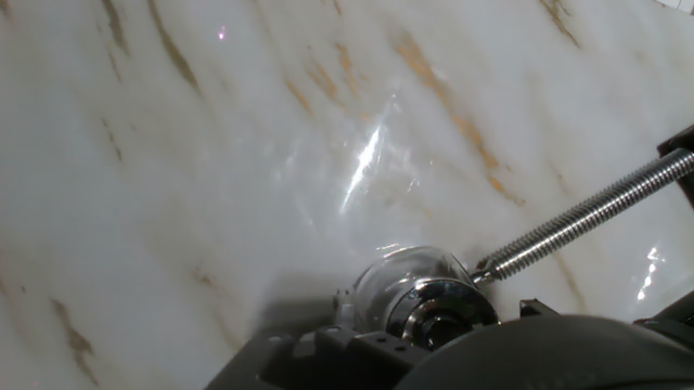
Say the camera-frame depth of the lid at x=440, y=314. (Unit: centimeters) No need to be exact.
That's 20 centimeters.
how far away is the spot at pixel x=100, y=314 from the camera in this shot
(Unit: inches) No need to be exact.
Somewhere near 11 inches.
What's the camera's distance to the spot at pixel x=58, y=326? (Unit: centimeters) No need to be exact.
29 centimeters, roughly.
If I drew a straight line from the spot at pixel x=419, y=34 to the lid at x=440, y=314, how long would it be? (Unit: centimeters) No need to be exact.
19 centimeters
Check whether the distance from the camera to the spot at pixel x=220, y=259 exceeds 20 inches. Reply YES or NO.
NO.
